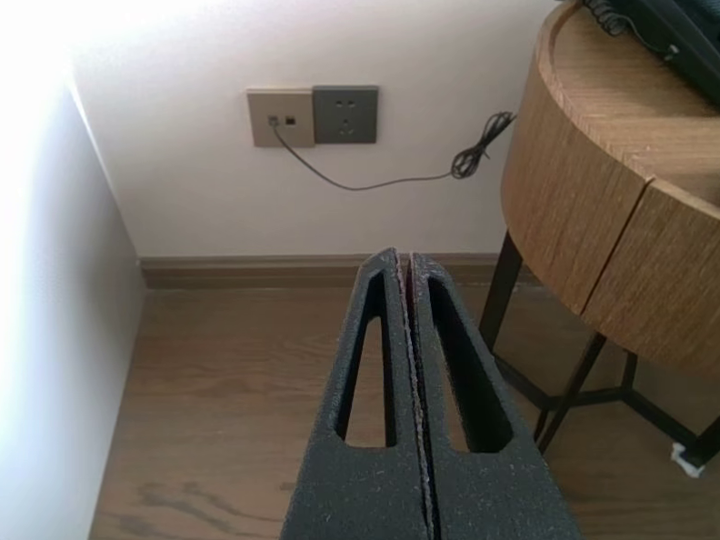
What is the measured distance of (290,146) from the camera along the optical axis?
2.793 feet

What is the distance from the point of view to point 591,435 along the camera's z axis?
2.881ft

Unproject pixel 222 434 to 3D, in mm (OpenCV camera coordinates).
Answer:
(-210, 249, 887)

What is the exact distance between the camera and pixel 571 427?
890 mm

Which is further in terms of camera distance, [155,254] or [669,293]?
[155,254]

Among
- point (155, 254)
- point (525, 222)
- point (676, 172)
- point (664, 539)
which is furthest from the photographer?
point (155, 254)

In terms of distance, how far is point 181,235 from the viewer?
990 millimetres

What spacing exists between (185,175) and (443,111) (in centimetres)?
39.0

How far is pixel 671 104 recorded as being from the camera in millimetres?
464

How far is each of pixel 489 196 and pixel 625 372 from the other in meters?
0.338

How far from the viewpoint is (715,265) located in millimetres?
392

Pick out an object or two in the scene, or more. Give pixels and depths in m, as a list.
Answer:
- table (589, 220): 0.450 m

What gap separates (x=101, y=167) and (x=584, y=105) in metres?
0.680

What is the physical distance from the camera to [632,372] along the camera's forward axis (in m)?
0.886

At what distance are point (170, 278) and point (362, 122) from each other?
46.9cm

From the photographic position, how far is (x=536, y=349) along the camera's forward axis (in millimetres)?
973

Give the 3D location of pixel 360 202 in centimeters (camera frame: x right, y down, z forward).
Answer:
(0.0, -10.6, 94.5)

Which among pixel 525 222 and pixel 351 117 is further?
pixel 351 117
